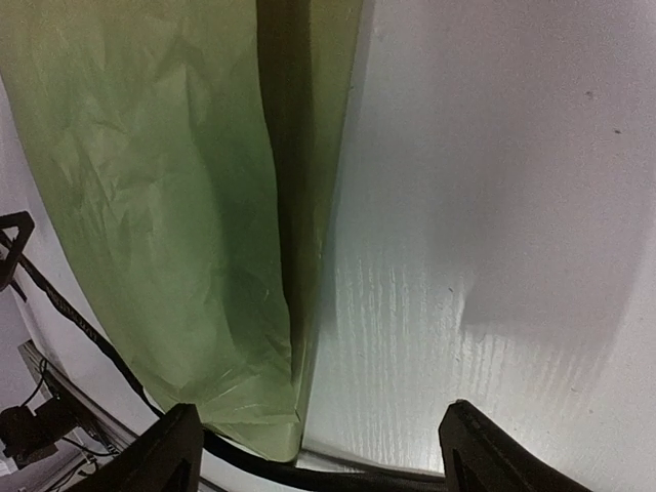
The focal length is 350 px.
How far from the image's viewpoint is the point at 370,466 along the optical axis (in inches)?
6.47

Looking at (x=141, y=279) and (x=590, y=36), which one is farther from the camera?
(x=141, y=279)

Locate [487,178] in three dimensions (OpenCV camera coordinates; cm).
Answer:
(4.8, -2.0, 9.3)

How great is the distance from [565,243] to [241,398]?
0.136 m

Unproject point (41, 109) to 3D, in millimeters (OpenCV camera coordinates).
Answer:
(-102, -50, 94)

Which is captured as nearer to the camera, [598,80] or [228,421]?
[598,80]

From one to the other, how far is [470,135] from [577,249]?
0.047m

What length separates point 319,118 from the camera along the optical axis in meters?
0.106

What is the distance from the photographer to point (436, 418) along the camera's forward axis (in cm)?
13.3

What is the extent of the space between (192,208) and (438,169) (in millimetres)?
73

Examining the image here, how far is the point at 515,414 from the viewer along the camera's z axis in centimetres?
11.5

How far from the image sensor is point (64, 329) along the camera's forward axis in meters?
0.338

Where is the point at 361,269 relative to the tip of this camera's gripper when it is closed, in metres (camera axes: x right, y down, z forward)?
(0.012, -0.043, 0.029)

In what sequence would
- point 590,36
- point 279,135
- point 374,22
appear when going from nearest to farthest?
point 590,36
point 374,22
point 279,135

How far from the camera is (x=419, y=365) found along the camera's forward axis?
12.7 cm

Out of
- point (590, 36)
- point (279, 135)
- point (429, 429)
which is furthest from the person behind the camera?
point (429, 429)

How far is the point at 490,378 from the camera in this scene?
0.376 ft

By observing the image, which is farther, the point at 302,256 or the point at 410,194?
the point at 302,256

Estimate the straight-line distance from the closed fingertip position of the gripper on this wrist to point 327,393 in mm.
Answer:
64

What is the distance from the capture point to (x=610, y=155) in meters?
0.073

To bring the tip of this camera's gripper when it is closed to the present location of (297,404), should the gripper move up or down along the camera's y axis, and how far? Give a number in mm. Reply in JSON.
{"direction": "down", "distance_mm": 22}

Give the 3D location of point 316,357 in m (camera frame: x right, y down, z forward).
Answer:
(-0.002, 0.048, 0.150)

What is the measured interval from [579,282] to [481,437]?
58 mm

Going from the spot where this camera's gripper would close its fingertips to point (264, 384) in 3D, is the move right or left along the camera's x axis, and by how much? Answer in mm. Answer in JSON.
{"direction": "left", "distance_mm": 24}

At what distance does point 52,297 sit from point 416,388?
0.386 m

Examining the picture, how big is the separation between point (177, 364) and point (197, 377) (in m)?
0.011

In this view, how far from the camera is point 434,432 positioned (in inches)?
5.35
